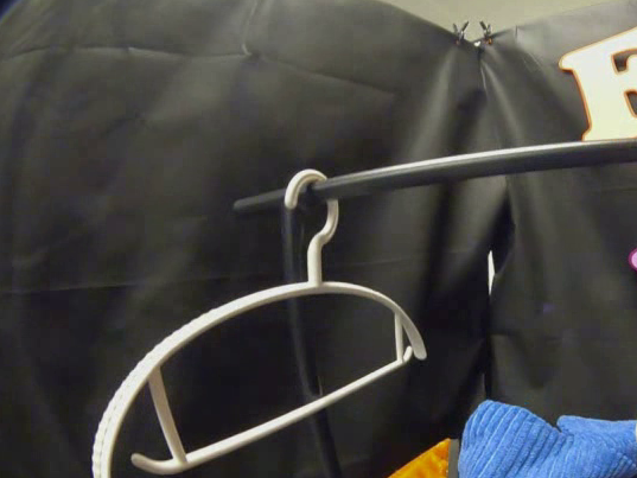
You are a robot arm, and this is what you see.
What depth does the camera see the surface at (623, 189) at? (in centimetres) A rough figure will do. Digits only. 55
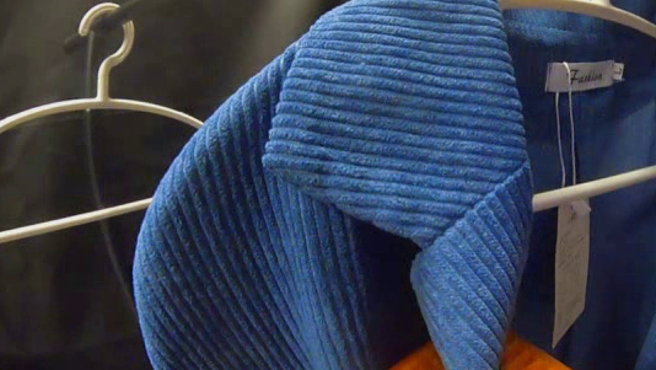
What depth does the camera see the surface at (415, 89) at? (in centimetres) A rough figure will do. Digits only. 9
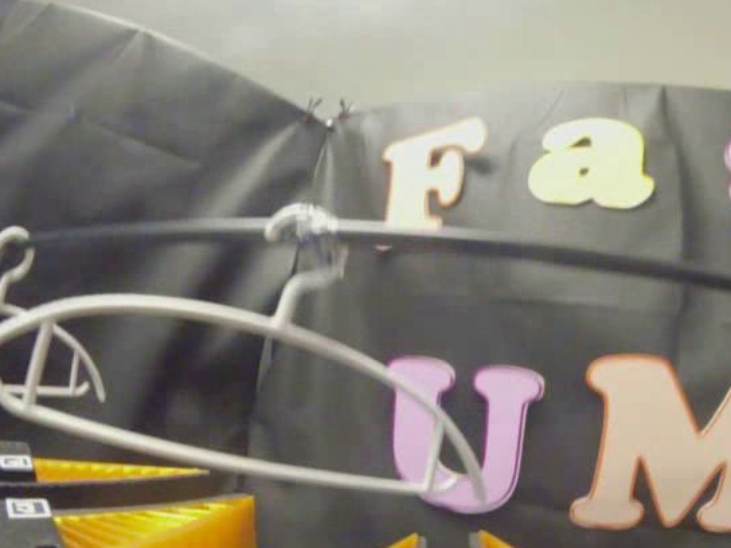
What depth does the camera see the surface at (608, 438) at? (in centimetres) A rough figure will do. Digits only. 49
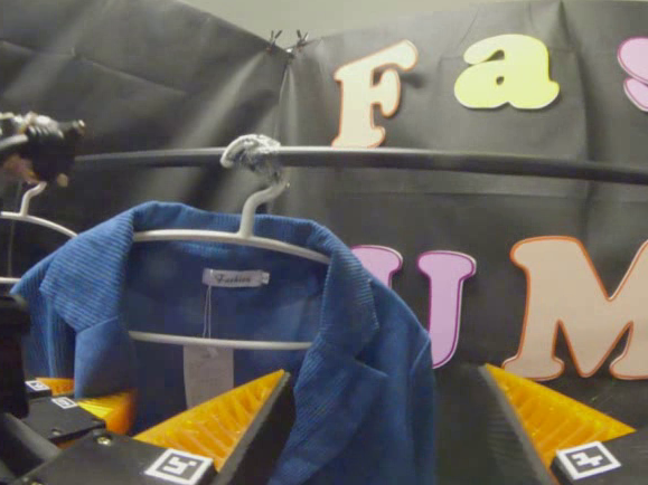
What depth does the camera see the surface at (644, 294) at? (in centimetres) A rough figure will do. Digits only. 40
